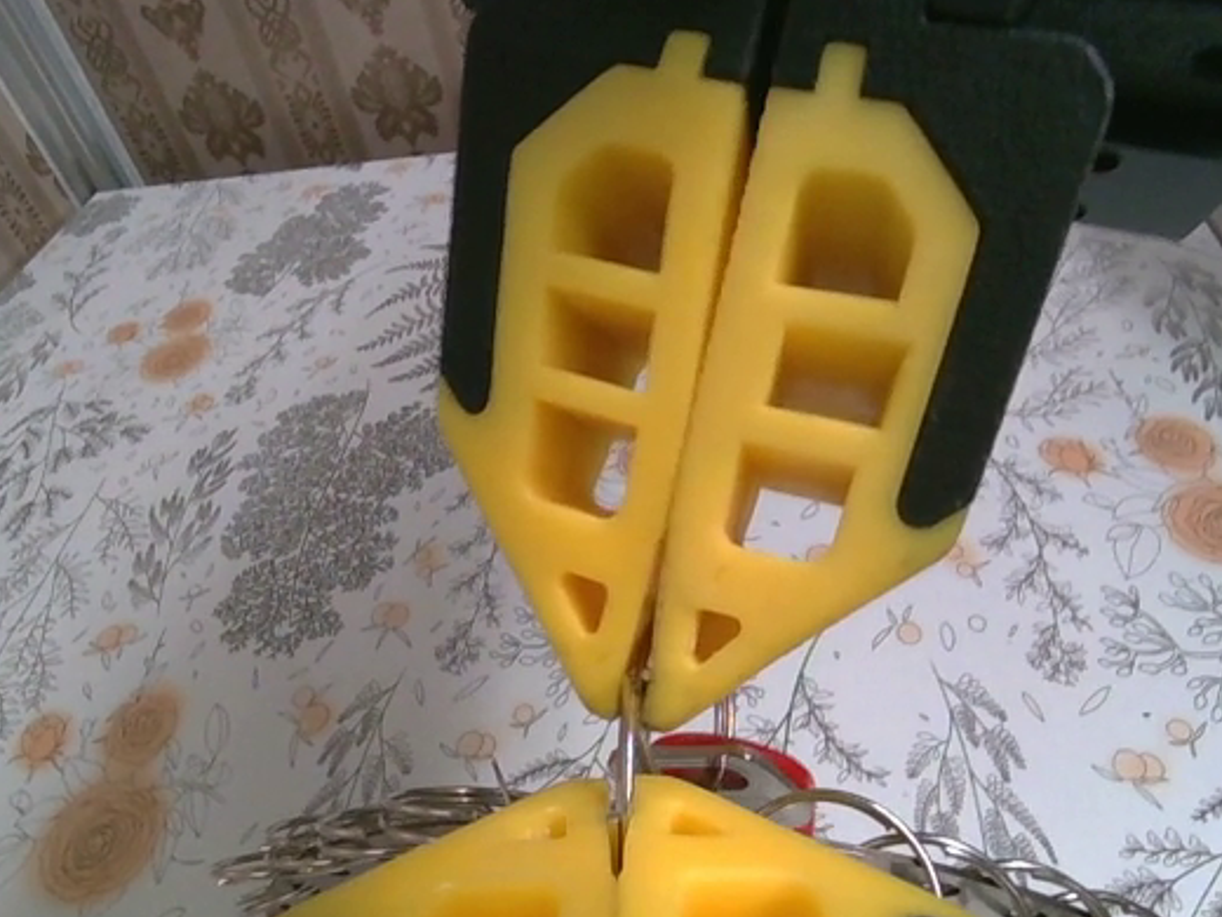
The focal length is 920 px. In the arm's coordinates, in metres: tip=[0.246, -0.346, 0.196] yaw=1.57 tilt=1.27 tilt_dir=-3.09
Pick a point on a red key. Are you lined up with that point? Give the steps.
Red key: at (743, 765)
Going straight down, the gripper lands: below the picture
Offset right in the picture ≈ 0.011 m
Offset up in the picture ≈ 0.098 m
Picture right, in the arm's axes = (cos(yaw), sin(yaw)) = (cos(1.57), sin(1.57)) = (0.001, 1.000)
Picture up, in the arm's axes = (-sin(yaw), cos(yaw)) = (-1.000, 0.001)
Move = offset right * picture right + offset up * picture up = 0.011 * (0.001, 1.000) + 0.098 * (-1.000, 0.001) = (-0.098, 0.011) m
New position = tip + move = (0.246, -0.346) + (-0.098, 0.011) = (0.148, -0.335) m
Distance to move = sqrt((-0.098)^2 + 0.011^2) = 0.099 m
Lined up (within 0.02 m)? 0.099 >= 0.02, so no
